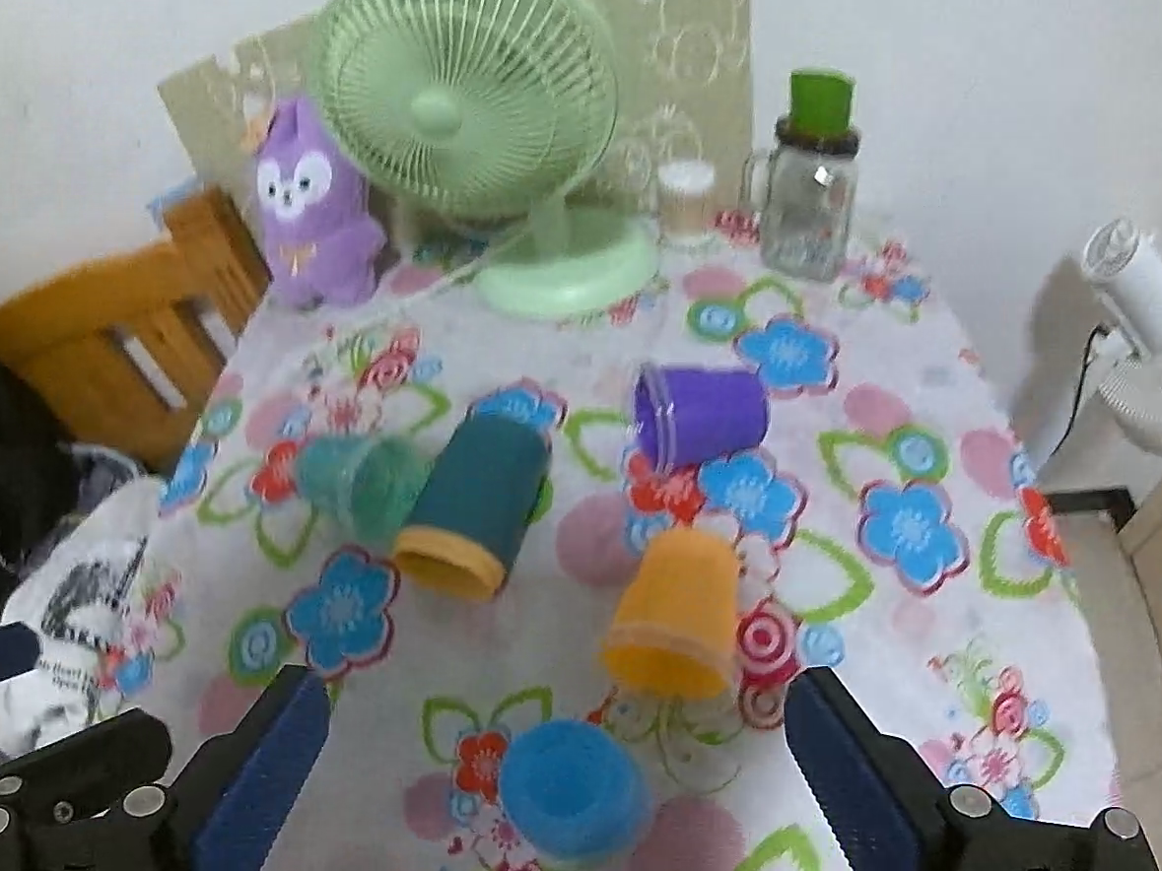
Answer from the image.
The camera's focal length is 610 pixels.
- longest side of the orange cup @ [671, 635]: 91 mm
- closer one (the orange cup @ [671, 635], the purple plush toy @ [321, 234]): The orange cup
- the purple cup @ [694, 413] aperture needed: 57 mm
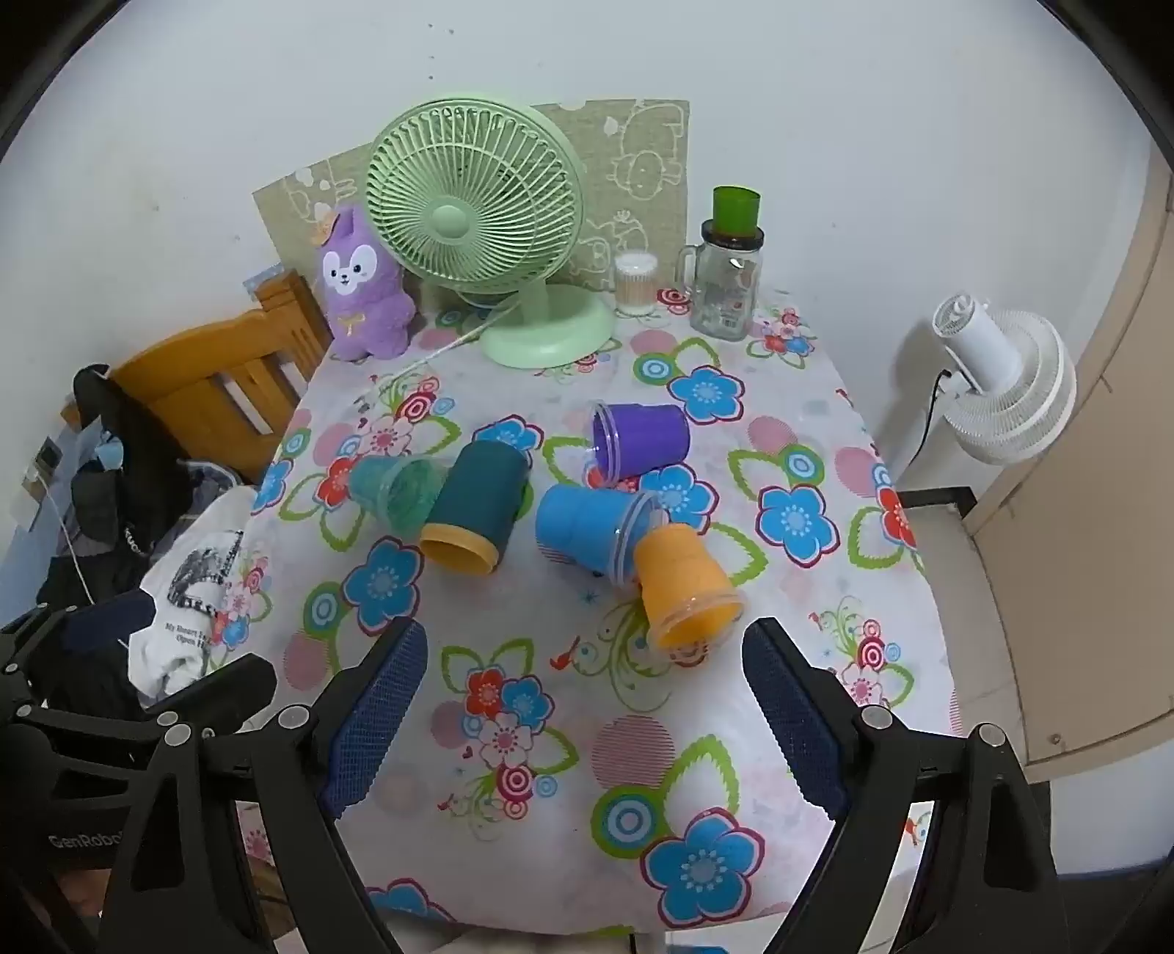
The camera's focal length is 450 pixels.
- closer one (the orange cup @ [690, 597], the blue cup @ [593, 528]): The orange cup
